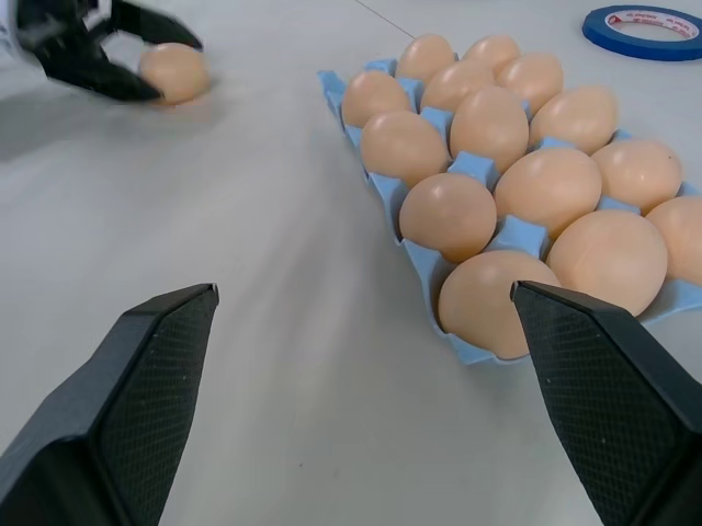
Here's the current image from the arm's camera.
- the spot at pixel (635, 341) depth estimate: 2.7 inches
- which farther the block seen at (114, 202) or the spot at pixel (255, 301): not in view
